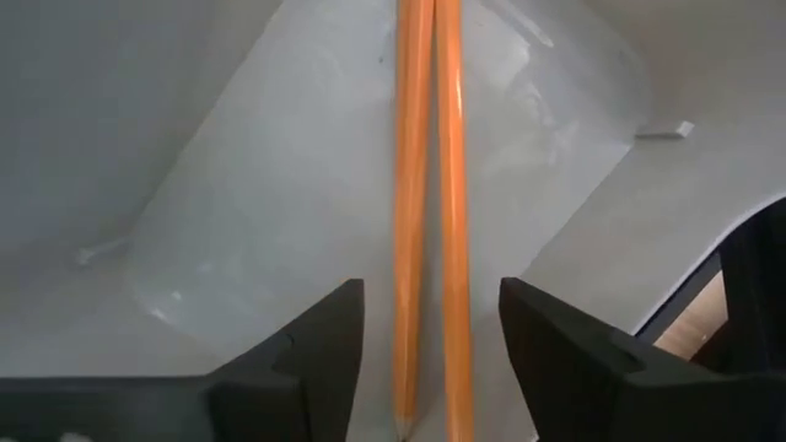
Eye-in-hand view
Would you say the orange pencils @ (413, 184) is less than 18 millimeters from the gripper's fingertips?
A: Yes
B: No
Answer:
B
